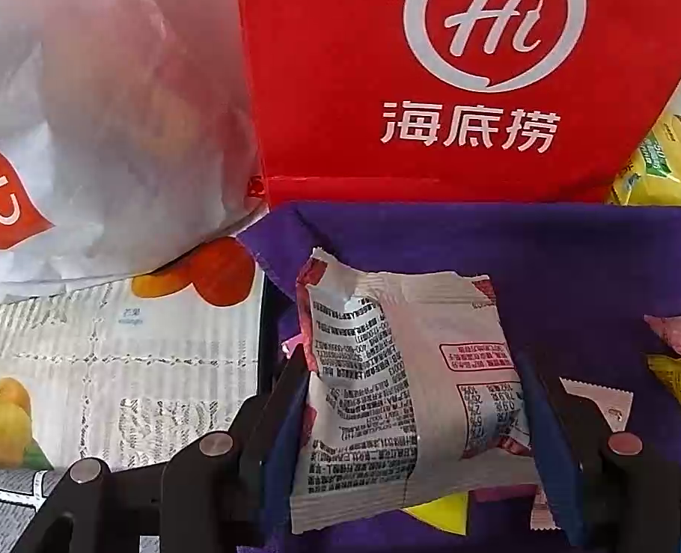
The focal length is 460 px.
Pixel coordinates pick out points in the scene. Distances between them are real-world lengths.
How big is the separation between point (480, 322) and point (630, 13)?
0.164 metres

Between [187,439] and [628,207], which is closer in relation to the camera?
[187,439]

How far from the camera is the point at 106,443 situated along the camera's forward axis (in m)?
0.216

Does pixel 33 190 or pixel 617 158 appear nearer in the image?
pixel 33 190

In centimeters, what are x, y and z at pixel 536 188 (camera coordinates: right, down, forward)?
(11.7, -5.2, 25.4)

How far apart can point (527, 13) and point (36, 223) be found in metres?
0.254

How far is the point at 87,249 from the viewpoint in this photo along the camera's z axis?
0.744ft

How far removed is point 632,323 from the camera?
0.247 meters

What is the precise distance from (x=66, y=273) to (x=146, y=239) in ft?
0.191

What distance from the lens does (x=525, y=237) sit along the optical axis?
0.270m

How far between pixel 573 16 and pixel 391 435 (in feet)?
0.616

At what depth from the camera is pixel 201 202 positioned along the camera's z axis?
0.856 ft

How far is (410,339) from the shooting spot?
0.114 m

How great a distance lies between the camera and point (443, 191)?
260mm

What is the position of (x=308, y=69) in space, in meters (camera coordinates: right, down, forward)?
(-0.017, -0.093, 0.195)

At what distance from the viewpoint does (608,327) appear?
9.70 inches

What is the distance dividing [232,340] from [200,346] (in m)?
0.019

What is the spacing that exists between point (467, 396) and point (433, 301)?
0.032 meters

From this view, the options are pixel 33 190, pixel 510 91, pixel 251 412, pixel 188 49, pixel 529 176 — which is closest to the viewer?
pixel 251 412

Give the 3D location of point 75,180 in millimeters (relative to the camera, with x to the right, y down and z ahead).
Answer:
(-125, -41, 186)

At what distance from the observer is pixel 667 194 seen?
0.884 feet

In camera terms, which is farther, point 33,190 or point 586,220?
point 586,220

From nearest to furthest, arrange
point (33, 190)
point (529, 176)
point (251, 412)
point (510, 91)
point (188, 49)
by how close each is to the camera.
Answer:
point (251, 412)
point (33, 190)
point (510, 91)
point (188, 49)
point (529, 176)
